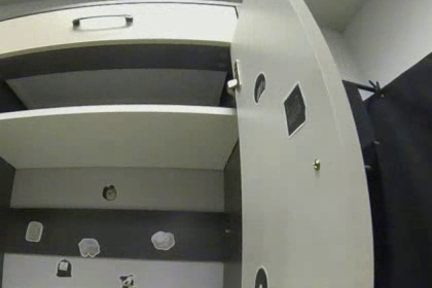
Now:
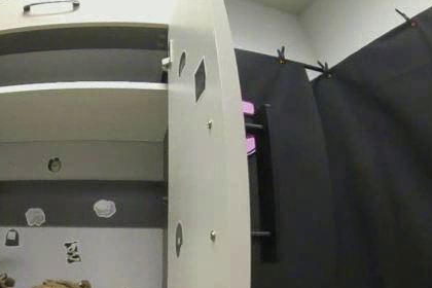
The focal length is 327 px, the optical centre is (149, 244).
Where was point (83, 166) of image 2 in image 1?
[140, 194]
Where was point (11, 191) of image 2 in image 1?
[64, 220]
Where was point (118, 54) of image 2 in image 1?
[175, 74]
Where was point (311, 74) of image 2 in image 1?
[363, 94]
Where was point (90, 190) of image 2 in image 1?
[147, 221]
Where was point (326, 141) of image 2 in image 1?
[383, 165]
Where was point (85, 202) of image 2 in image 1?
[142, 233]
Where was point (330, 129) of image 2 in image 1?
[387, 152]
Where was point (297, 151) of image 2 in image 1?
hidden
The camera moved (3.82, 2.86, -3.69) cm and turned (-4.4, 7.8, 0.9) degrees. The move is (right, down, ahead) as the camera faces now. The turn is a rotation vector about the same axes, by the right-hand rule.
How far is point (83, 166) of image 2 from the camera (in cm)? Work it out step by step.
Same point in image 1: (140, 194)
Lens distortion: too large to triangulate
Depth by eye ≈ 77.2 cm
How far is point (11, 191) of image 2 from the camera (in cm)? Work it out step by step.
Same point in image 1: (64, 220)
Lens distortion: too large to triangulate
Depth by eye ≈ 74.8 cm
